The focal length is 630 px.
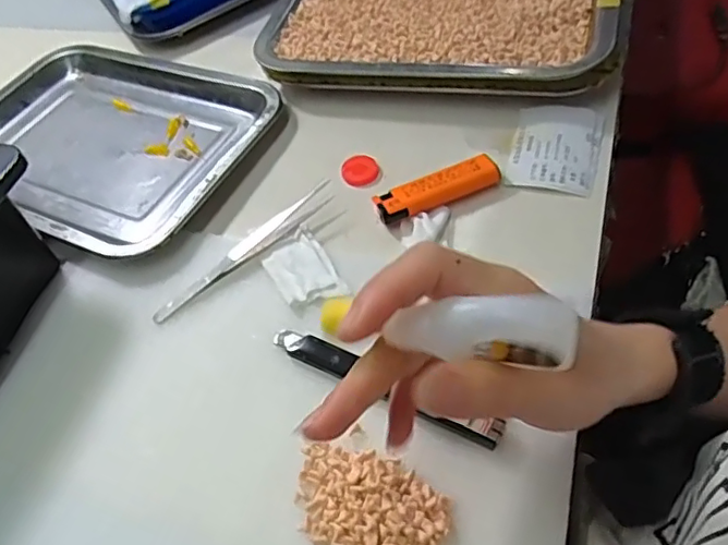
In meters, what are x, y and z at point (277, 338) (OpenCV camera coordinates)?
(-0.049, 0.037, 0.358)

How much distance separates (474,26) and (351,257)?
0.657 ft

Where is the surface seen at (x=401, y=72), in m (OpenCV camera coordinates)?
(0.026, -0.138, 0.438)

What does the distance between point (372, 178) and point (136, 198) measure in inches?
6.66

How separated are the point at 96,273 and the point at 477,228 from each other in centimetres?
24.6

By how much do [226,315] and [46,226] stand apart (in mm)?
149

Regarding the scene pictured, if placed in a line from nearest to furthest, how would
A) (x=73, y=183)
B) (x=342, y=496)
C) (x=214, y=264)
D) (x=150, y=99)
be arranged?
(x=342, y=496) → (x=214, y=264) → (x=73, y=183) → (x=150, y=99)

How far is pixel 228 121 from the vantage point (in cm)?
49.0

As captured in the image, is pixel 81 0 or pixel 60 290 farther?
pixel 81 0

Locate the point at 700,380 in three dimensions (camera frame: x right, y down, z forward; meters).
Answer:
(0.149, 0.048, 0.281)

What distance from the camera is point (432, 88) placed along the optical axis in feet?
1.45

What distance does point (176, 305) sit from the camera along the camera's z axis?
0.39 meters

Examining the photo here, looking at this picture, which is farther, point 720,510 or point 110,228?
point 110,228

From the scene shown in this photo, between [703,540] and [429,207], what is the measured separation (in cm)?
23.5

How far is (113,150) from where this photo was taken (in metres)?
0.49

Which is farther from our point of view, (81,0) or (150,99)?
(81,0)

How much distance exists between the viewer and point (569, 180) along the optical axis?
1.299ft

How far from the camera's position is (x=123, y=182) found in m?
0.46

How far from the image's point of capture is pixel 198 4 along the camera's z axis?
55.8cm

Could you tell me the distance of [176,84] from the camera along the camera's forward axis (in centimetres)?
51.7

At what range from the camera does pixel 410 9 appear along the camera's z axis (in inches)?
19.28

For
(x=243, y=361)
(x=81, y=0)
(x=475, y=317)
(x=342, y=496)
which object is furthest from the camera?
(x=81, y=0)

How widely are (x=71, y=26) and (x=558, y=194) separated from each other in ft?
1.64
